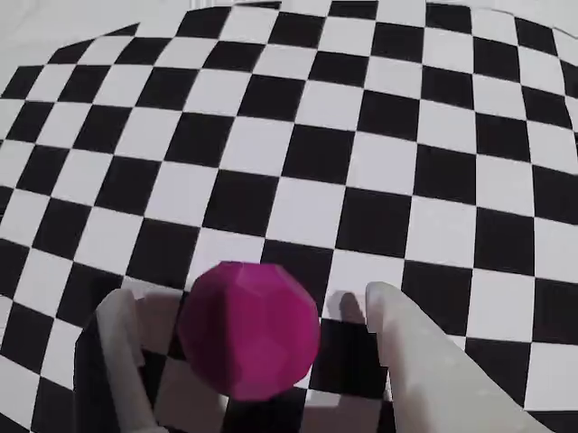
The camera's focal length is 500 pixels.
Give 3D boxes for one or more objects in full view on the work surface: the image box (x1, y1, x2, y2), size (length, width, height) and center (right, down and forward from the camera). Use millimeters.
magenta faceted ball: [177, 263, 320, 401]; [31, 30, 30]; [-9, 29, 115] mm

